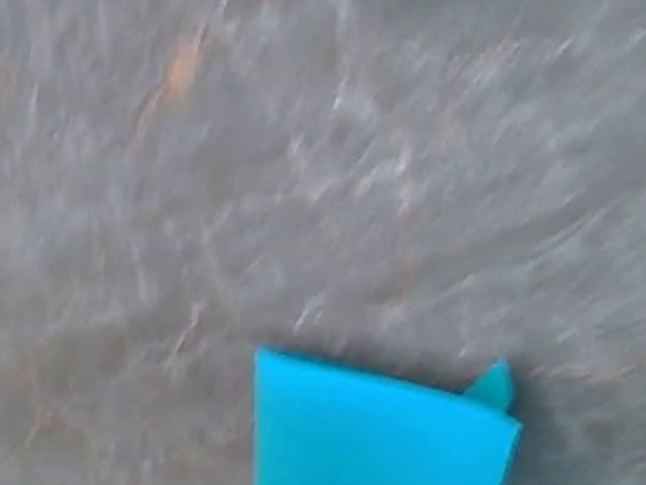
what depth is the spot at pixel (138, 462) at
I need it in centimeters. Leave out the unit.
30.1
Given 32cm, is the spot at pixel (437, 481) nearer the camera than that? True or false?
True
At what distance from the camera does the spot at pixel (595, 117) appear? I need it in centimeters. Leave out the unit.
19.3
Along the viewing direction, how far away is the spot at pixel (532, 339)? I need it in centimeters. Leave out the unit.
20.4
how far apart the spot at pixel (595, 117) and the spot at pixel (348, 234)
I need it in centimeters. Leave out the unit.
6.9
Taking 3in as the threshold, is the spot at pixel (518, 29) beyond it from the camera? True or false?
True
